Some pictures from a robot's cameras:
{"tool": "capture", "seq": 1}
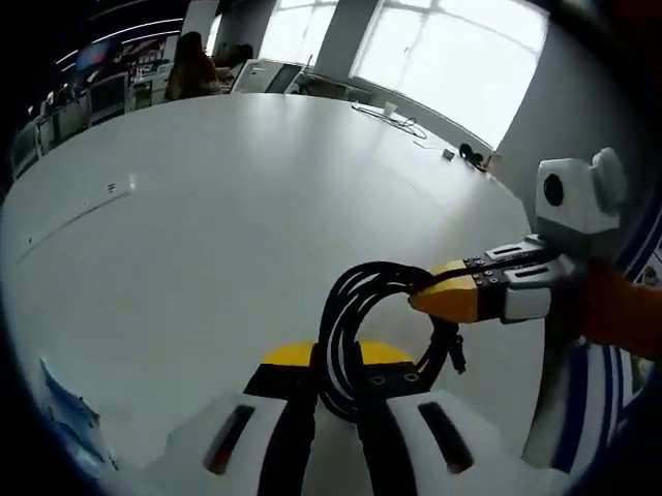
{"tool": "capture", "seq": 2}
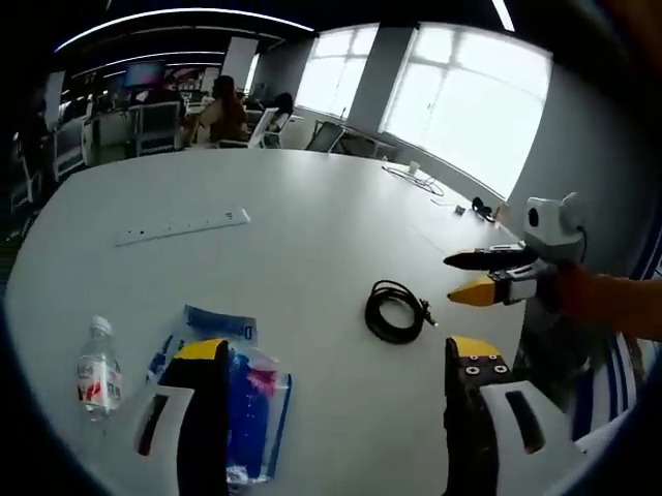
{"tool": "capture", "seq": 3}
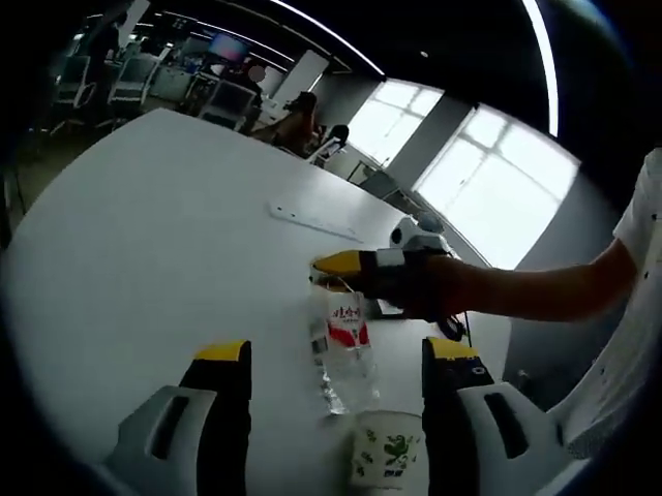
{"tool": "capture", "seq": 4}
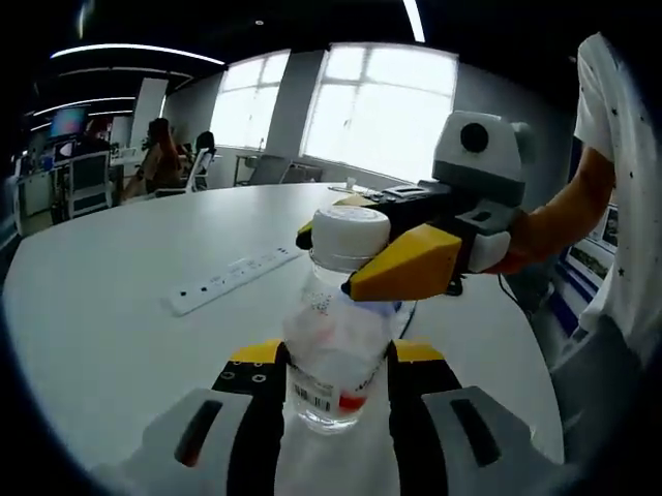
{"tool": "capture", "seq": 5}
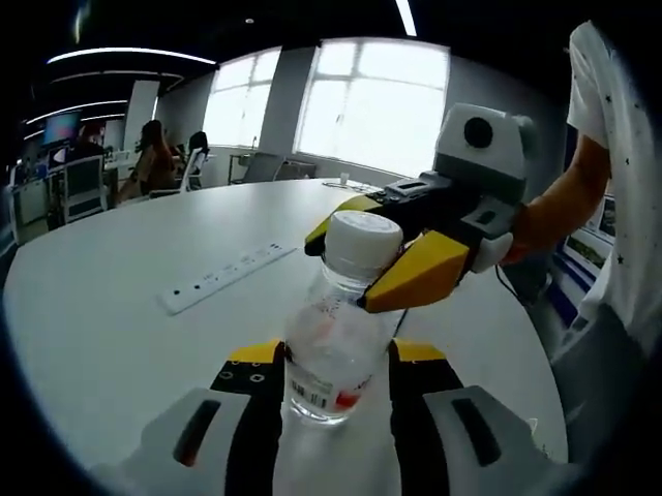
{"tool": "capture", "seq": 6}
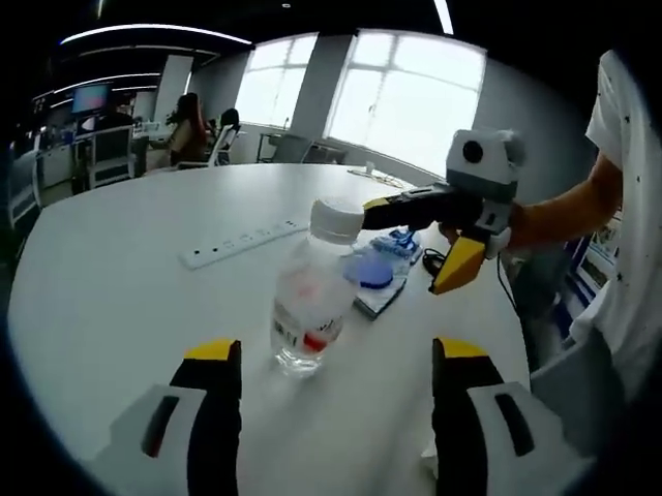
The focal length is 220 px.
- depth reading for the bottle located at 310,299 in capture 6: 5.4 in
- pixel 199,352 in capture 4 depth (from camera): 7.1 in
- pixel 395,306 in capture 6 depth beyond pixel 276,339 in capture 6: 6.5 in
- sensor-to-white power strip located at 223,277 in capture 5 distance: 12.2 in
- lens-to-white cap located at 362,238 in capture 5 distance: 3.3 in
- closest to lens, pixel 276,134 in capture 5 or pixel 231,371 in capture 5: pixel 231,371 in capture 5
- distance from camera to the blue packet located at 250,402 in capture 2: 5.9 in
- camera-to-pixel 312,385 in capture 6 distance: 7.5 in
